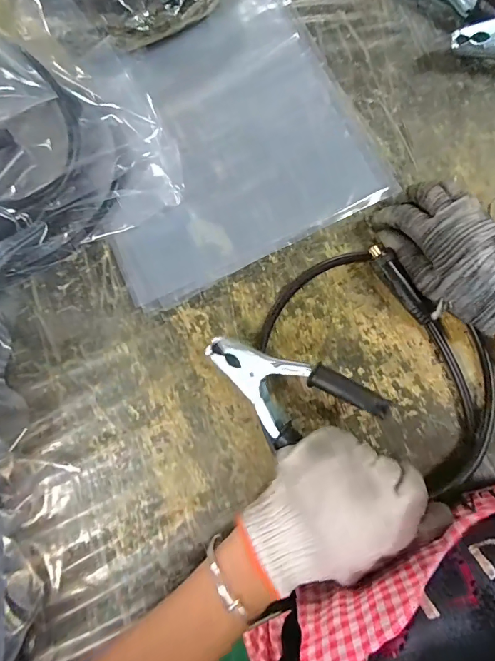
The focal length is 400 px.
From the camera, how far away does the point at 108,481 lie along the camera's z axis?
0.37 m

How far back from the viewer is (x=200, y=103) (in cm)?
36.9

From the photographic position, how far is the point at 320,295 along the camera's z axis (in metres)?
0.35

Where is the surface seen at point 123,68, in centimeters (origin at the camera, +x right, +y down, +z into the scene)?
(-12.2, -25.9, 37.0)

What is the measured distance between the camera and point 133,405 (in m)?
0.37

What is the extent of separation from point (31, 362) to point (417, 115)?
42.8 cm

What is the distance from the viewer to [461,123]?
0.34 m

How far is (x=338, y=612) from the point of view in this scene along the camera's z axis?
0.878 feet

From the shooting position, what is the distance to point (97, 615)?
0.37 metres

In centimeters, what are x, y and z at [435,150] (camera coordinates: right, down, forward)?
(18.1, -17.3, 34.6)

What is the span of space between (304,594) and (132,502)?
0.506 ft

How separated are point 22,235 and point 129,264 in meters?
0.09

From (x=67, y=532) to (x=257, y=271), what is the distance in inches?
10.52

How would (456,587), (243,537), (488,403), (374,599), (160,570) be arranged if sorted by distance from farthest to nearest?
1. (160,570)
2. (488,403)
3. (243,537)
4. (374,599)
5. (456,587)

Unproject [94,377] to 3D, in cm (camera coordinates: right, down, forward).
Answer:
(-13.2, 3.7, 37.3)

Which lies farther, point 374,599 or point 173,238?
point 173,238

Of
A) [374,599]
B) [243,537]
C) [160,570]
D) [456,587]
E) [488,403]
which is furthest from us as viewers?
[160,570]

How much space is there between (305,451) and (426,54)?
0.39m

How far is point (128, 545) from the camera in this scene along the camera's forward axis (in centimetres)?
36.3

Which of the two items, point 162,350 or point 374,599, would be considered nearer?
point 374,599

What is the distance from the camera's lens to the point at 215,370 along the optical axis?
364mm

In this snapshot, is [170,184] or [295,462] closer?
[295,462]

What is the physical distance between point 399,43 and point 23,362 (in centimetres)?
47.6
